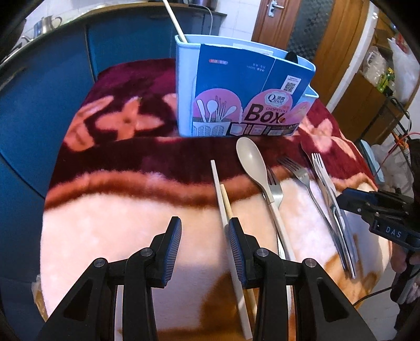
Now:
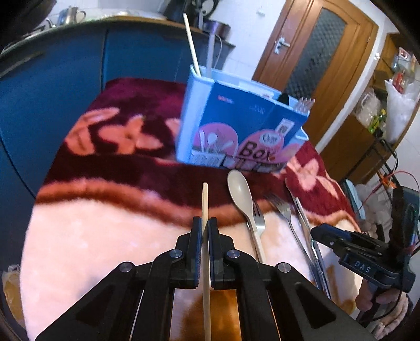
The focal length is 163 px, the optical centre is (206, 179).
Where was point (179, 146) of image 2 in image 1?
[180, 120]
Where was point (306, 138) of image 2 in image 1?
[316, 96]
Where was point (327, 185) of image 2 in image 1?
[343, 146]
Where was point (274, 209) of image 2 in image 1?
[290, 175]
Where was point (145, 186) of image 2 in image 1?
[148, 169]
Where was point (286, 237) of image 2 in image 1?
[306, 206]
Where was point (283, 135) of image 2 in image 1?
[290, 93]
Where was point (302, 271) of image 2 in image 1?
[325, 243]
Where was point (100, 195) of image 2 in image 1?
[104, 187]
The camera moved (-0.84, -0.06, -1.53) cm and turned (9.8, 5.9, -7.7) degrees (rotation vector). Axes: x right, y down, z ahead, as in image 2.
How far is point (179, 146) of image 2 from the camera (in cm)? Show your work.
In image 1: (180, 120)
Lens distortion: small
Without the rotation = (180, 120) rotated by (-9.8, -5.9, 7.7) degrees = (170, 145)
Disparity in x = 170 - 179 = -9 px, too small to triangulate
Depth by eye ≈ 20.3 cm
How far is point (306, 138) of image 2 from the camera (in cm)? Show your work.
In image 1: (316, 96)
Lens distortion: too large to triangulate
Depth by eye ≈ 21.1 cm
